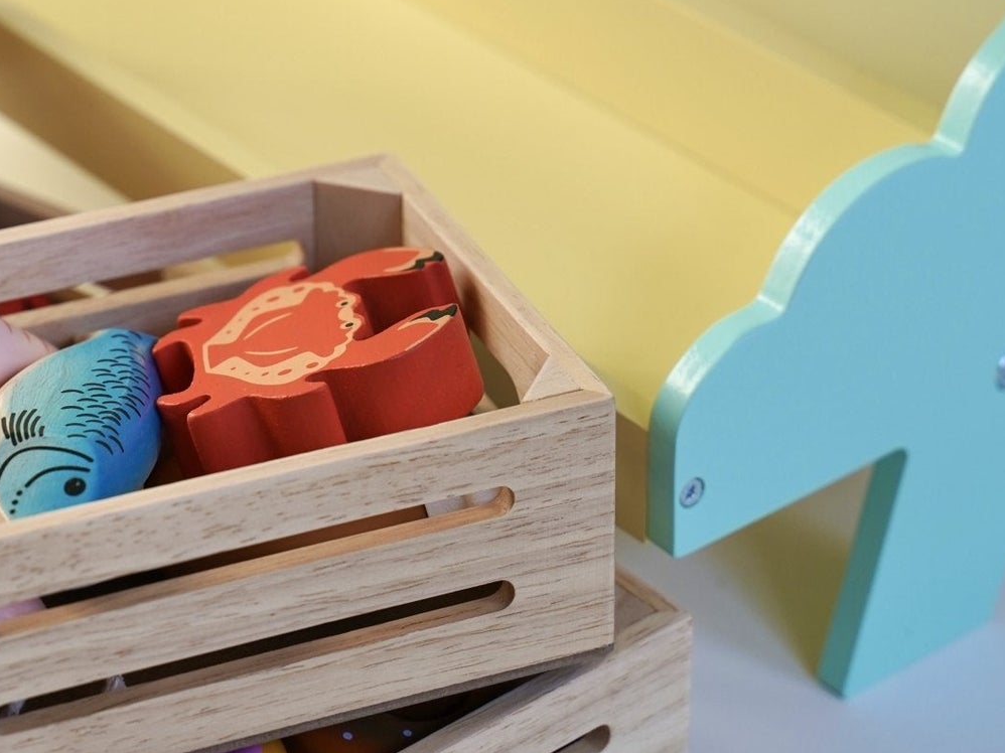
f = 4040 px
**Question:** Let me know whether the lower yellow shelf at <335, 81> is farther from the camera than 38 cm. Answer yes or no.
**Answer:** yes

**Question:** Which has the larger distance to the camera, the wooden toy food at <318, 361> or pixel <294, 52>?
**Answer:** pixel <294, 52>

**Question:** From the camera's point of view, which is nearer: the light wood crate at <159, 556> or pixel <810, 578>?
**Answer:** the light wood crate at <159, 556>

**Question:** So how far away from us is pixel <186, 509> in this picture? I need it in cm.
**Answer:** 67.4 cm

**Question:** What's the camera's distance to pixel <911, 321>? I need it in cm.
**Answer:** 76.3 cm

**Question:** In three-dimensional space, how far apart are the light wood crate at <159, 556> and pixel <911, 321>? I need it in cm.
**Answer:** 16.7 cm

